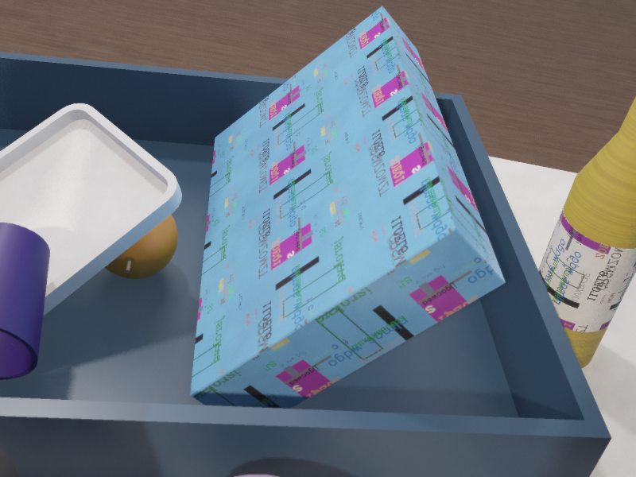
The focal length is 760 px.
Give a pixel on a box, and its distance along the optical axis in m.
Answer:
(333, 226), 0.458 m

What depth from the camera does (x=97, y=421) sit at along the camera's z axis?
38.2 cm

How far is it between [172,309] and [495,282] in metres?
0.249

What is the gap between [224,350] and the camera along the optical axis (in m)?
0.453

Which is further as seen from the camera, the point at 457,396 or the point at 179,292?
the point at 179,292

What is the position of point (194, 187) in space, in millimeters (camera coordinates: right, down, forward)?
(-110, -46, 676)

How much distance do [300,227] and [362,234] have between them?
0.209 ft

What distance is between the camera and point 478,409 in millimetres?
514

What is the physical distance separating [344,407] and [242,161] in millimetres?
218

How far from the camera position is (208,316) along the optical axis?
49.1 centimetres

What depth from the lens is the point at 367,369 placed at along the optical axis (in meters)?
0.530

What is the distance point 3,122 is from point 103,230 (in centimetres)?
25.4

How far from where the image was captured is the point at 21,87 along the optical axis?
68.6 centimetres

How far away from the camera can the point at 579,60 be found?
2.748 meters

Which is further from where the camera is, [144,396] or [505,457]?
[144,396]

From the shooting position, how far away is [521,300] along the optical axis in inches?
20.52

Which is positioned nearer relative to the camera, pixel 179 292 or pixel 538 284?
pixel 538 284

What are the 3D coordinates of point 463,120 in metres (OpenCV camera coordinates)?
(0.132, -0.107, 0.688)
